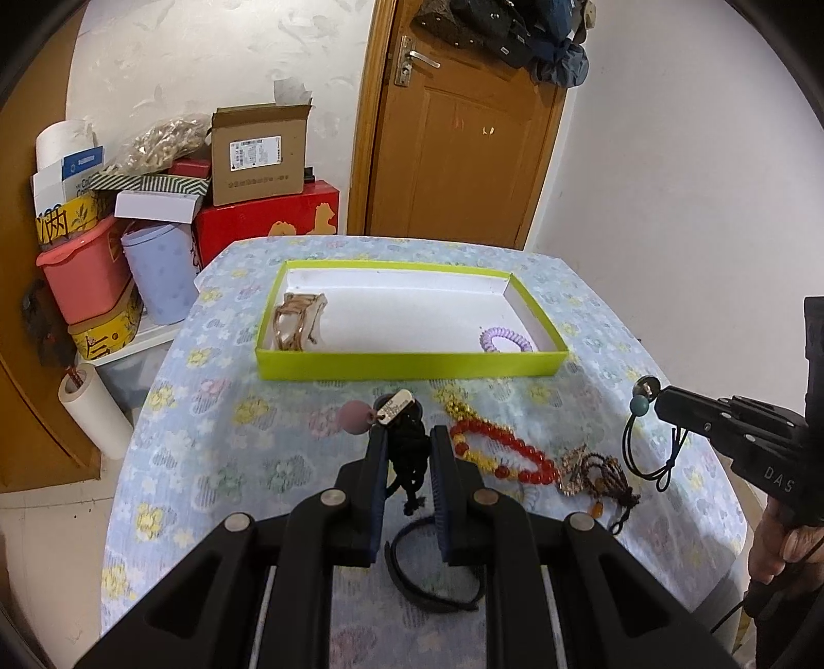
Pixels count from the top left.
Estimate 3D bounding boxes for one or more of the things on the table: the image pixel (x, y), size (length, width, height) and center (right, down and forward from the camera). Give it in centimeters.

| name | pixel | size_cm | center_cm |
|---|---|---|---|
| yellow-green box tray | [272, 365] | [27.0, 5.9, 2.6] | [0.8, 1.3, 27.6] |

